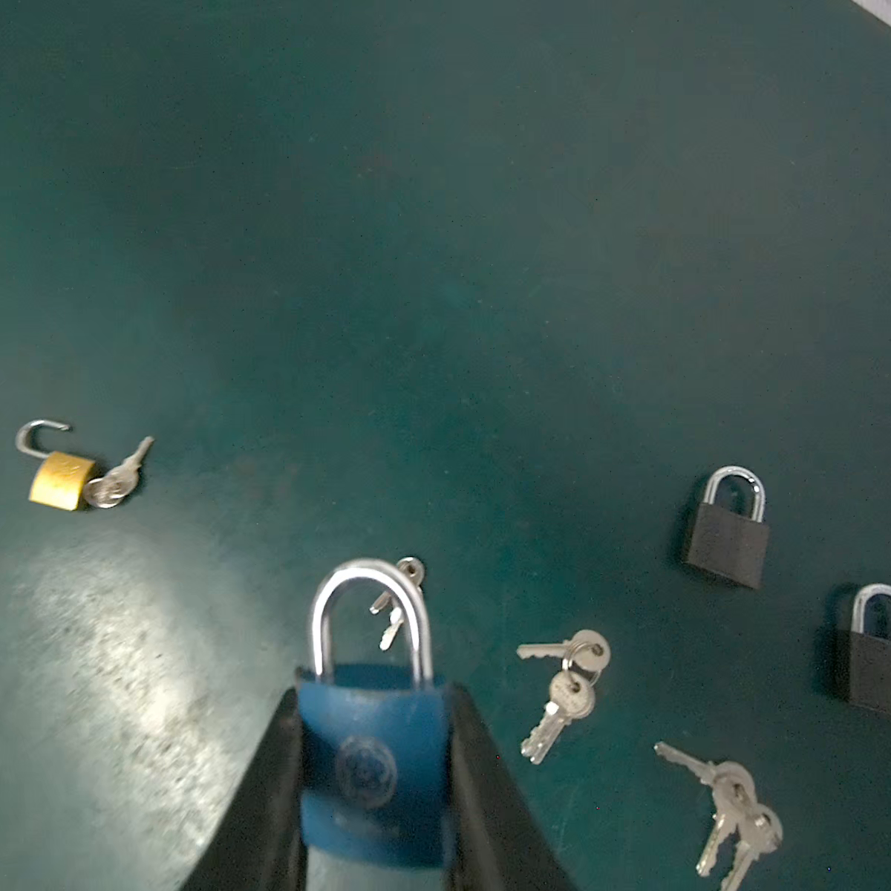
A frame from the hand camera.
Within the camera frame, is the small silver key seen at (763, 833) situated up or down from the dark padlock seen at (724, 549)?
Answer:
down
The small silver key is the target. Which way does the blue padlock seen at (402, 734) have to move in the image to reach it, right or left?
Answer:
right
Toward the blue padlock seen at (402, 734): must the dark padlock seen at (724, 549) shift left or right in the frame?
Answer:
left
To get to the dark padlock seen at (724, 549), which way along the depth axis does the blue padlock seen at (402, 734) move, closer to the camera or farther from it?
Answer:
farther
Toward the small silver key: does the blue padlock seen at (402, 734) go closer to the camera or farther from the camera?
Answer:
farther
